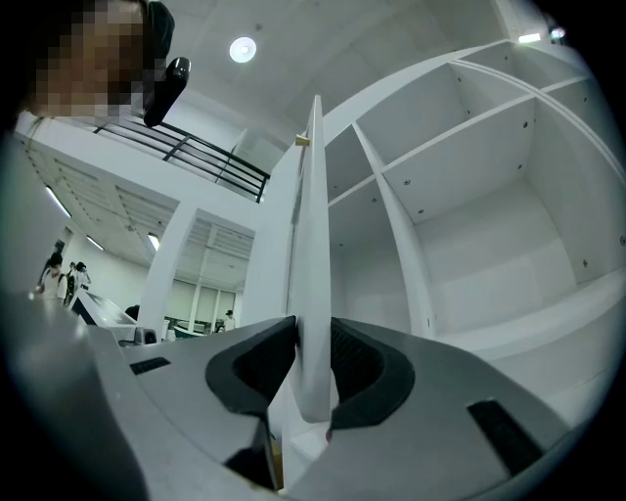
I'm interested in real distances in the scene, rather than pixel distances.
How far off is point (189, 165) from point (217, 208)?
101.5 cm

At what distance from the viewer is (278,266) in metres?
1.010

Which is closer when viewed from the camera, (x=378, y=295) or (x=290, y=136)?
(x=378, y=295)

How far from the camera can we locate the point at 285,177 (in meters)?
1.602

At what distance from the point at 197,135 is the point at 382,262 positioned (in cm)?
357.1

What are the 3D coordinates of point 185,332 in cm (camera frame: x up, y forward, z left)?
(-318.2, 407.0, 481.5)

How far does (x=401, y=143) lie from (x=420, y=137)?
0.245 feet

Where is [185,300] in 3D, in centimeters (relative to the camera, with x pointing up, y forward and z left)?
(-202.9, 442.4, 488.3)

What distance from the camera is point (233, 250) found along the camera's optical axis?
8.492 ft

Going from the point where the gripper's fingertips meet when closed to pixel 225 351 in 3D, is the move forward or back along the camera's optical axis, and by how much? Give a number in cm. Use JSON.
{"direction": "back", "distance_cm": 5.3}

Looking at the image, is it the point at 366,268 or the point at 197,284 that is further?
the point at 197,284

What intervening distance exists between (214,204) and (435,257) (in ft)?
6.468

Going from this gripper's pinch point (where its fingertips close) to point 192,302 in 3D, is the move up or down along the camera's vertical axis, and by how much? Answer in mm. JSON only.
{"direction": "down", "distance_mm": 2072}

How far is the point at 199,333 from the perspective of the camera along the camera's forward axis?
4459 millimetres

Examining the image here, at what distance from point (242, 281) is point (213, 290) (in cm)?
191.5

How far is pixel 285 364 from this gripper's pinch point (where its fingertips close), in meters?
0.038

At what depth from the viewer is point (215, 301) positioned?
5.218 m

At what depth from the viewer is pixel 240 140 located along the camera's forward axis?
104.60 inches

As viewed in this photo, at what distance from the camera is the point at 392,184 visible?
0.901 ft

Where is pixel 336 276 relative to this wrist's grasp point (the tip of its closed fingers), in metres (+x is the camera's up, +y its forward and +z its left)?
(-0.046, 0.397, -0.089)

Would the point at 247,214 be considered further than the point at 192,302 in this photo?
No

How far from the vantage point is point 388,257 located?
0.420m

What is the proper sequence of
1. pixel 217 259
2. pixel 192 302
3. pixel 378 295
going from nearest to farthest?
pixel 378 295, pixel 217 259, pixel 192 302

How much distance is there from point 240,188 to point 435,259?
2.480m

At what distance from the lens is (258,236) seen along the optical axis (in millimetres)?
1665

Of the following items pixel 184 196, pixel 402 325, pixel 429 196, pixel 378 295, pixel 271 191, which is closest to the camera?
pixel 429 196

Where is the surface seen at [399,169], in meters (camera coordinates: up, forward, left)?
(0.151, 0.243, -0.167)
